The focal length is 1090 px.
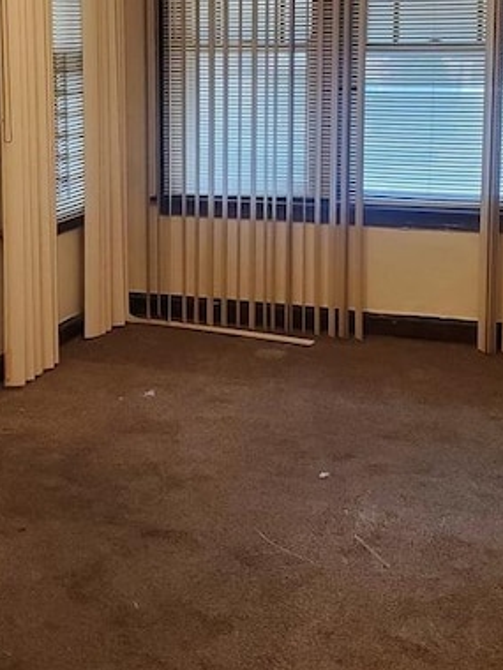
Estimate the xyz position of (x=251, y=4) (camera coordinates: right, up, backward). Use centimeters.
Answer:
(1, 162, -522)

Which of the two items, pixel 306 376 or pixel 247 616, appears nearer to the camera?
pixel 247 616

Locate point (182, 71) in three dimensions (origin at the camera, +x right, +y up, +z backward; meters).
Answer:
(-0.35, 1.35, -5.46)

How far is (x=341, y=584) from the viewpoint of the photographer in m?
3.20

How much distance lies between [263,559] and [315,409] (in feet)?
4.26

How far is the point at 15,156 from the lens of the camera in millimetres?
4442

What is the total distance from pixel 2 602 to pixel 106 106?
2.83 meters

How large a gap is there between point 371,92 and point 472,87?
47 cm

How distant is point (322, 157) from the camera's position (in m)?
5.34

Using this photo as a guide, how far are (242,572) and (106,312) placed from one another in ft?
8.23

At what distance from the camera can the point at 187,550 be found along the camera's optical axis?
11.0ft

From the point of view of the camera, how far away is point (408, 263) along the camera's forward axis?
5.45m

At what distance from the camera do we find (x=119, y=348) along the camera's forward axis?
533cm

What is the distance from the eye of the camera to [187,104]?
5488 millimetres

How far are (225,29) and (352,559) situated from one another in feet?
9.67

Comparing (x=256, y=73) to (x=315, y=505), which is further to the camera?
(x=256, y=73)

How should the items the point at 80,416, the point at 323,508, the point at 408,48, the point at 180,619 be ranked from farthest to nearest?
the point at 408,48, the point at 80,416, the point at 323,508, the point at 180,619

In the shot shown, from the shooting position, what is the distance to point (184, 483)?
3.81 metres

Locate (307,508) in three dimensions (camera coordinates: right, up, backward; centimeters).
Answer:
(18, -55, -365)

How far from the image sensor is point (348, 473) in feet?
12.9

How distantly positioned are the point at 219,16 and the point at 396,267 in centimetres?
152

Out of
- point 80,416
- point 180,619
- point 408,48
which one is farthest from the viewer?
point 408,48
